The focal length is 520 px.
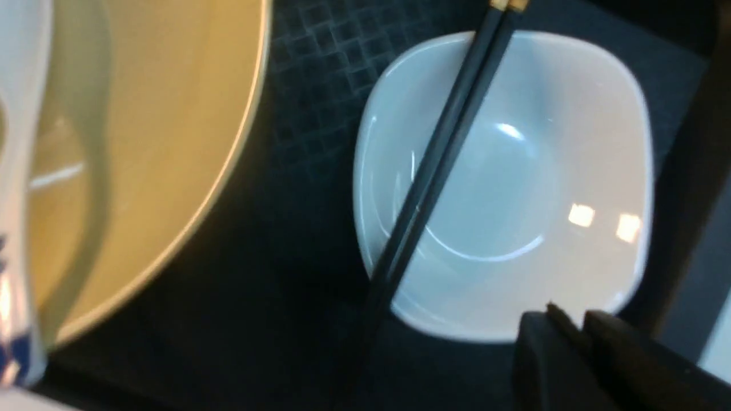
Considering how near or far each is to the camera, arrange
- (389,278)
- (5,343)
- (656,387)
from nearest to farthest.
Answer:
(656,387) → (5,343) → (389,278)

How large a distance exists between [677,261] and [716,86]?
9.4cm

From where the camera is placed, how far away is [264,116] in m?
0.243

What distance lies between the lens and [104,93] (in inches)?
8.83

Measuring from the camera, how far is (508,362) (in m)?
0.263

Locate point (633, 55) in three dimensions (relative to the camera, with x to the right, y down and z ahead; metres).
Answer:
(0.130, -0.081, 0.264)

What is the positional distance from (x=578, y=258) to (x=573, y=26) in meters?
0.115

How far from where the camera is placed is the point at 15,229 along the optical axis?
0.599ft

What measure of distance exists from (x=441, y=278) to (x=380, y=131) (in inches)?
2.99

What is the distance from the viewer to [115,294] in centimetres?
16.5

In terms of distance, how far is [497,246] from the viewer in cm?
25.8

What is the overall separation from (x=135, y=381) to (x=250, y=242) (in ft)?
0.271

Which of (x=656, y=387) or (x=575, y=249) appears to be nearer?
(x=656, y=387)

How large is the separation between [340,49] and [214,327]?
144 millimetres

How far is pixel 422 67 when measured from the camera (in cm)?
22.0

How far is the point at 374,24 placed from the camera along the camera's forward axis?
0.805ft

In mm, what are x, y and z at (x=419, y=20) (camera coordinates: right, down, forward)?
(21, -93, 248)

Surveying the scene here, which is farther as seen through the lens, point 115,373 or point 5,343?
point 115,373

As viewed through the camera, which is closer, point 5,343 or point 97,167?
point 5,343

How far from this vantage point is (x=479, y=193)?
25.5 cm

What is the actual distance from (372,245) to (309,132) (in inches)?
2.49

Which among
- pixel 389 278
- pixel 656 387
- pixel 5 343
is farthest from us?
pixel 389 278

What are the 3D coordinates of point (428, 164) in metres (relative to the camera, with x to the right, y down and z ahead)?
(0.022, -0.021, 0.214)
